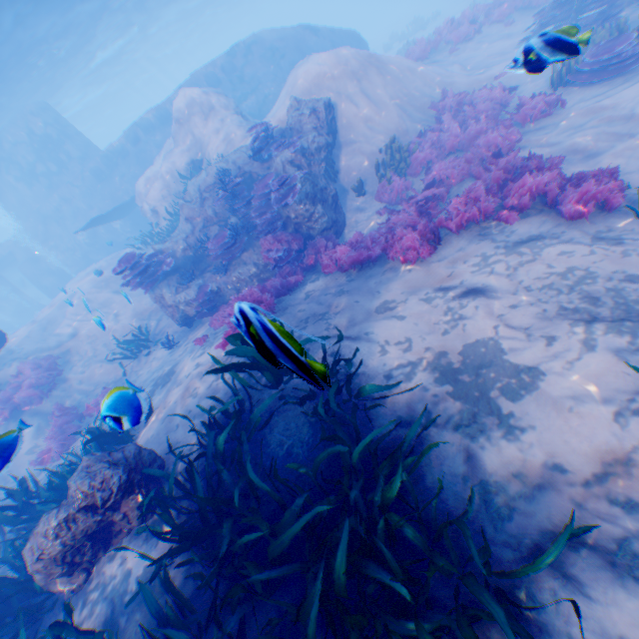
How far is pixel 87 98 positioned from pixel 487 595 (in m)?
53.0

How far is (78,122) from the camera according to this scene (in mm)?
44594

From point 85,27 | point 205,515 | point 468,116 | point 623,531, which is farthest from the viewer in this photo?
point 85,27

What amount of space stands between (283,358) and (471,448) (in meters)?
3.33

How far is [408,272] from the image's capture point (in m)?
6.35

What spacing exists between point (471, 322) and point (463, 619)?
3498 mm

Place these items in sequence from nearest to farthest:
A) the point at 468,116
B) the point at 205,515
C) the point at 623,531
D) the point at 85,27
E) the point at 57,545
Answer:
the point at 623,531
the point at 205,515
the point at 57,545
the point at 468,116
the point at 85,27

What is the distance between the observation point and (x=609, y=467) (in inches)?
124

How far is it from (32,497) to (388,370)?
25.6 feet

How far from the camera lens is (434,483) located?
358cm

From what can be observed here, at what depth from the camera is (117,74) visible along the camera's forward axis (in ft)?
121

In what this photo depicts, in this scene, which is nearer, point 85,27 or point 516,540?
point 516,540

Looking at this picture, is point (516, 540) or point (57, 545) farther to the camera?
point (57, 545)

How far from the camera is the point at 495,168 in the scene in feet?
24.8

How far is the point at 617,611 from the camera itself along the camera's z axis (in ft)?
8.39

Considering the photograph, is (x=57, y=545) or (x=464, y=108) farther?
(x=464, y=108)

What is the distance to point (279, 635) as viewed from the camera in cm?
314

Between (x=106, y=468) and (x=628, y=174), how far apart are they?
10.2 m

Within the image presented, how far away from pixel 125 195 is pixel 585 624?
93.5 feet

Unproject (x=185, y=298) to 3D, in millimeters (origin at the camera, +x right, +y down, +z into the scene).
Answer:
(-4361, -697, 10375)

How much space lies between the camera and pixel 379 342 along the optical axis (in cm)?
524

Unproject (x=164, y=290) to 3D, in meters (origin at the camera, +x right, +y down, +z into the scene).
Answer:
(-5.20, -0.99, 10.70)

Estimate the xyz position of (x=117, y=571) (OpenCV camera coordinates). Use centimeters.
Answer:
(-282, 352, 446)
